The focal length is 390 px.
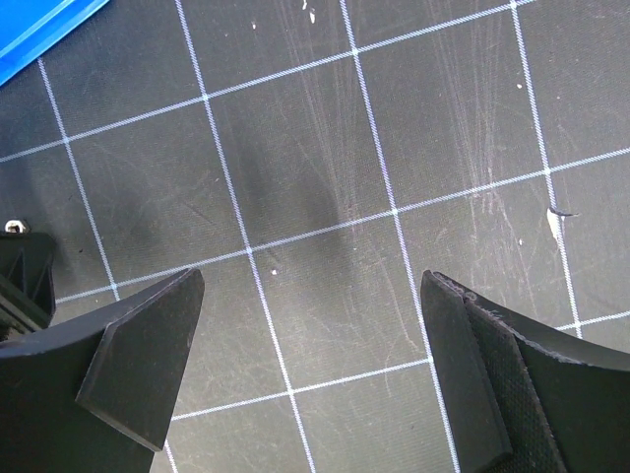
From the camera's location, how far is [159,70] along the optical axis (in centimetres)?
26.0

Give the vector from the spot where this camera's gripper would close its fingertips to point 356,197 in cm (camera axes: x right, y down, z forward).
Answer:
(3.0, -4.4, 11.3)

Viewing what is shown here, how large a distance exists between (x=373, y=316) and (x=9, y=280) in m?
0.226

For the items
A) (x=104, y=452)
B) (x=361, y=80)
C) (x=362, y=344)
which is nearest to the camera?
(x=104, y=452)

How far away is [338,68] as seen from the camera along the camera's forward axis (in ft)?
0.831

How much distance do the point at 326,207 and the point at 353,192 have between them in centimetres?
2.1

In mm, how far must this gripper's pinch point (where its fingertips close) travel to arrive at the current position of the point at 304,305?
128

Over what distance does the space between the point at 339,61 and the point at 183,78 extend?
105 mm

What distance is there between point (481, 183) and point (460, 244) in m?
0.043

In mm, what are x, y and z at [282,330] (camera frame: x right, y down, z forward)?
(-25, 68, 277)

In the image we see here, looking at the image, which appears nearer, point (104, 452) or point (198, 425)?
point (104, 452)

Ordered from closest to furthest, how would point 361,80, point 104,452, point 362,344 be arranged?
point 104,452 → point 361,80 → point 362,344

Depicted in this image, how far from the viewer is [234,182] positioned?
0.266m

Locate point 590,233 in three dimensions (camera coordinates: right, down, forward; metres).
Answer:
(0.185, -0.002, 0.257)

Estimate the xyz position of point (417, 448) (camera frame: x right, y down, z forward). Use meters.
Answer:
(0.075, 0.157, 0.282)

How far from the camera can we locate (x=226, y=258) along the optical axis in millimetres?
273

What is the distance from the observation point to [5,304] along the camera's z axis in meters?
0.195

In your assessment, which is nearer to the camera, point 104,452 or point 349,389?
point 104,452

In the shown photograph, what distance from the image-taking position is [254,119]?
0.260 meters

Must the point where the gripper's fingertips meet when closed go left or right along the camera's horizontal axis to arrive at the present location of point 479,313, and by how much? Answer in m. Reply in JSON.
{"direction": "right", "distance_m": 0.045}

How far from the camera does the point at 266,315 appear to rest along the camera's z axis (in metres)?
0.276

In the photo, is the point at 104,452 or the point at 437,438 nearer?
the point at 104,452

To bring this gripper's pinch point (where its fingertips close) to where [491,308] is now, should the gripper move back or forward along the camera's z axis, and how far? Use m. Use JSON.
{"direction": "back", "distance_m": 0.047}

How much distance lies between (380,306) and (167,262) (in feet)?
0.507

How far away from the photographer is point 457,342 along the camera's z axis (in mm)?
112

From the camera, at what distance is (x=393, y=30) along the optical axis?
24.9 centimetres

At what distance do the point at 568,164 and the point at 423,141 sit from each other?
97 millimetres
